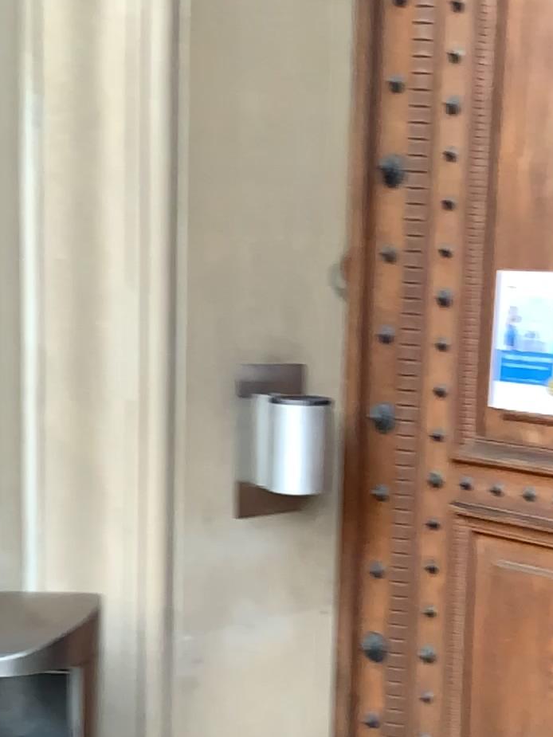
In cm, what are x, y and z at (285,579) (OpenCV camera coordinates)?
(2, 50, 298)

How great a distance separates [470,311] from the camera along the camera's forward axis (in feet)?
9.27

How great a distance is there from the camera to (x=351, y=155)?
295 centimetres

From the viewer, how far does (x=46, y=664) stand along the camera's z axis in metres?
2.39

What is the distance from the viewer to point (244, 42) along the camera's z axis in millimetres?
2812

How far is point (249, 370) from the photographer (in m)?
2.87

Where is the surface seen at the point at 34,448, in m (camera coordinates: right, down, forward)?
(-0.52, 0.17, 2.78)

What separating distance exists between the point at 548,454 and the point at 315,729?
94 cm

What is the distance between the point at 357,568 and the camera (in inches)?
118

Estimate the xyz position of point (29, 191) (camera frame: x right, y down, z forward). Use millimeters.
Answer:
(-518, -368, 2753)

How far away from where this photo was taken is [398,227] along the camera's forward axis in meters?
2.96

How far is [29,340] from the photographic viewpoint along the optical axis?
276 centimetres

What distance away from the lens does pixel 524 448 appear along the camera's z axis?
2.74 meters
